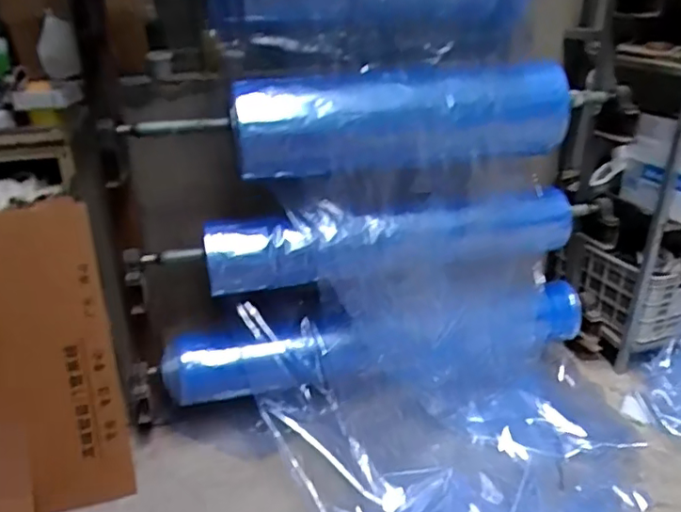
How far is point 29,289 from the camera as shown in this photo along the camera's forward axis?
60.43 inches

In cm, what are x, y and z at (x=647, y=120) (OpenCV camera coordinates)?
(107.3, -47.5, 198.7)

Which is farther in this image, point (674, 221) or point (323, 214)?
point (674, 221)

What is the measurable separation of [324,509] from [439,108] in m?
1.202

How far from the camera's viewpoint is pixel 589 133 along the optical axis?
2.171 meters

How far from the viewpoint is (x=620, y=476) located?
174.8 cm

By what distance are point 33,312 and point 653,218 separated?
78.78 inches

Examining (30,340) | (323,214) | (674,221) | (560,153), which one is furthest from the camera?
(560,153)

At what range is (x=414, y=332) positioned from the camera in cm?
195.2

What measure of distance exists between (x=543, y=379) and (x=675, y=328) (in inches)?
21.73

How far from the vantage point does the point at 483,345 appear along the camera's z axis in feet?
6.691

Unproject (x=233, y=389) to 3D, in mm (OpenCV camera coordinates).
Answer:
(-357, 445, 1899)

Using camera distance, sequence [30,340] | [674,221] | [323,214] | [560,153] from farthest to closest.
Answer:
[560,153] > [674,221] > [323,214] > [30,340]

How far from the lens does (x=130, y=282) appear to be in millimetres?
1627

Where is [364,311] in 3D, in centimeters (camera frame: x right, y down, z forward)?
(7.4, 17.0, 175.8)

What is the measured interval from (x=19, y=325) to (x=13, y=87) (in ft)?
2.122

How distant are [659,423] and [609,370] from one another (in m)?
0.367

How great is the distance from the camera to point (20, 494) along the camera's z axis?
1596 mm

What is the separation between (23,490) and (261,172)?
1118mm

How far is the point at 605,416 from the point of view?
6.980ft

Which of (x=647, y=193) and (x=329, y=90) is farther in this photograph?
(x=647, y=193)

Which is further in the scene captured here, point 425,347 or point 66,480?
point 425,347

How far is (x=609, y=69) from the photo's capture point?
2082 millimetres
